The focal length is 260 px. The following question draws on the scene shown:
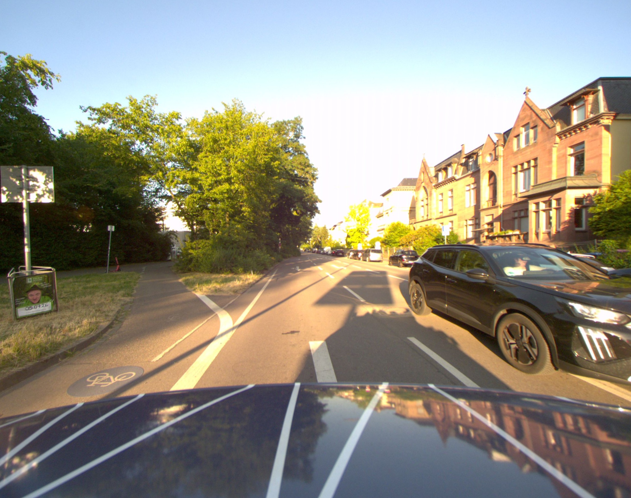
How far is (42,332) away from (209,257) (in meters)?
10.6

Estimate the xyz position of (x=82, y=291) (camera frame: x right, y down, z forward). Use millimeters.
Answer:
(-8737, 1571, 9045)

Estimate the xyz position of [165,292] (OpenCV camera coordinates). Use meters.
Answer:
(-5.90, 1.70, 9.75)

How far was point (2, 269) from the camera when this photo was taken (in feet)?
42.2

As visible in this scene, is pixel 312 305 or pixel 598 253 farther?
pixel 598 253

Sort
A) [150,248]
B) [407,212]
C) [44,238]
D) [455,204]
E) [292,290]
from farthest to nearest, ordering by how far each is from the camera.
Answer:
[407,212] → [455,204] → [150,248] → [44,238] → [292,290]

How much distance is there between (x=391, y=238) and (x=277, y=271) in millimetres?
24708

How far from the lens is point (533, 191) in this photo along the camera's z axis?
2120 cm

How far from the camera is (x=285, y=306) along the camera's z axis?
7545mm

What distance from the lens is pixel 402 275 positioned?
15468 millimetres

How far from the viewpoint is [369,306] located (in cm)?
734

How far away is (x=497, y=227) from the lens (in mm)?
26782

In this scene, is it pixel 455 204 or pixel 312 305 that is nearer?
pixel 312 305

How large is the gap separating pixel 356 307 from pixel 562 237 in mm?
19768

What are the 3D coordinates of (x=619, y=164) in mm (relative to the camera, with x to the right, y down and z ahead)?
(20037, -5561, 18849)

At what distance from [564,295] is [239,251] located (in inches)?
593

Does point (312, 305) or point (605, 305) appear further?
point (312, 305)

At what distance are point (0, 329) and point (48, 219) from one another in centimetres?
1682

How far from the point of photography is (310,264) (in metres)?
26.2

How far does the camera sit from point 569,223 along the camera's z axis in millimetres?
18696

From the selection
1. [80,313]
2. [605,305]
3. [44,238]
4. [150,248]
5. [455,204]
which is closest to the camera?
[605,305]

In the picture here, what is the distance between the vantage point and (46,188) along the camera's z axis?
5.00 meters

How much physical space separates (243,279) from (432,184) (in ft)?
114
